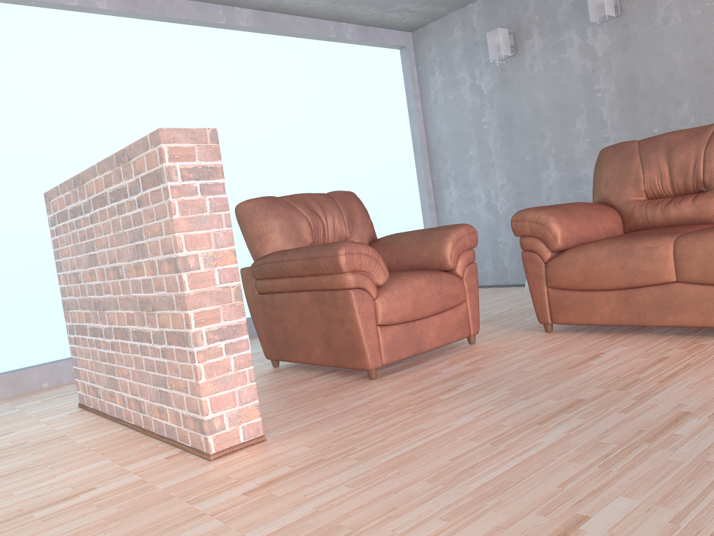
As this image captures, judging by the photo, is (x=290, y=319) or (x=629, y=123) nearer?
(x=290, y=319)

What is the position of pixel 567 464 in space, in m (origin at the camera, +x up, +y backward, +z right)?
(-0.49, -1.55, 0.53)

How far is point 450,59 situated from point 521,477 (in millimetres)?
4739

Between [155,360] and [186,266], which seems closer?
[186,266]

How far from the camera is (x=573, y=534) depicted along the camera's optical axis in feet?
4.01

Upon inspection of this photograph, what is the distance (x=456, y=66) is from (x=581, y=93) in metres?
1.27

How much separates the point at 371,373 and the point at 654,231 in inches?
60.4

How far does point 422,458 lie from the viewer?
173cm

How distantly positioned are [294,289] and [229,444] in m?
1.04

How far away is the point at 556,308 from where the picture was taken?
123 inches

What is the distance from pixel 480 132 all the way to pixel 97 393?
12.8 feet

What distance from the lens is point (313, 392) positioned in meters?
2.66

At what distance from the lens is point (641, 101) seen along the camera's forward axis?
436 centimetres

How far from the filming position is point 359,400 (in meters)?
2.42

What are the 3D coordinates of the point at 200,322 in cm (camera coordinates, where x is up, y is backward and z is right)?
(-17, -197, -50)

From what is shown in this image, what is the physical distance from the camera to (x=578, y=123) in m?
4.74

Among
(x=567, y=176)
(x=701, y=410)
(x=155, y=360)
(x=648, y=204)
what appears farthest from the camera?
(x=567, y=176)

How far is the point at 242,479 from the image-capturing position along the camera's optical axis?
177 cm

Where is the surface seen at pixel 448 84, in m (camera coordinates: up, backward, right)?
(1.67, -5.63, 0.84)

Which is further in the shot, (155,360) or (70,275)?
(70,275)

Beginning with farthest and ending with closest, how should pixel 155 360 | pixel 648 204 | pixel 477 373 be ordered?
pixel 648 204
pixel 477 373
pixel 155 360

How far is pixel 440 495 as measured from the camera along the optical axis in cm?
148

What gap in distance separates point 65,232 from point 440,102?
386cm
